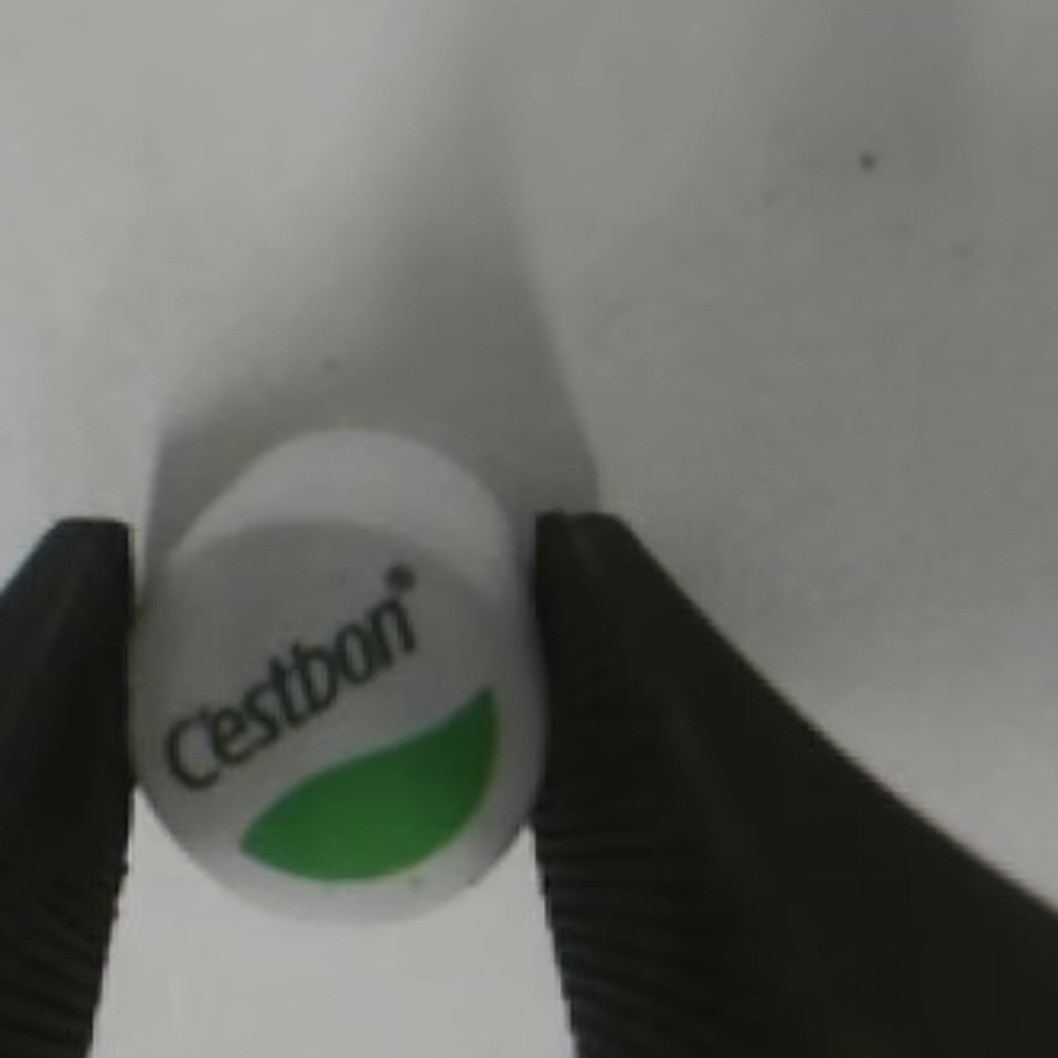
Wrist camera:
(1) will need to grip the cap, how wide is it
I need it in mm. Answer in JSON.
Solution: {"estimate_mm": 28}
